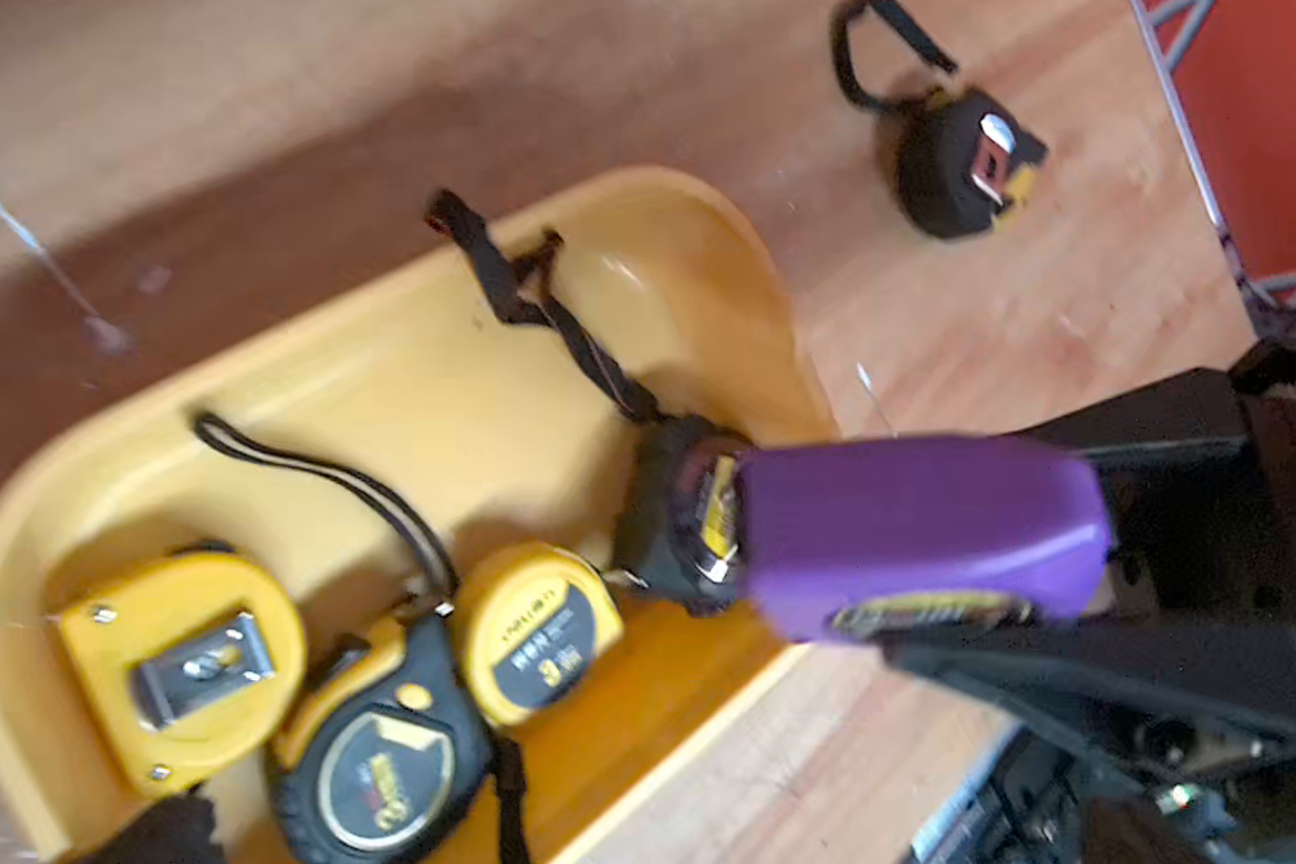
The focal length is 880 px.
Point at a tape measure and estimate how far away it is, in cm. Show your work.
Pixel: (183, 641)
Edge pixels: (147, 566), (241, 754)
Size in pixels = √((241 - 147)² + (754 - 566)²) = 210 px
True size ≈ 5.6 cm
Depth = focal length · true size / size in pixels = 880 · 5.6 / 210 = 23.5 cm
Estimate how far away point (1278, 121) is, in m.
0.56
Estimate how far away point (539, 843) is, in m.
0.26
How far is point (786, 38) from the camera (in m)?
0.40
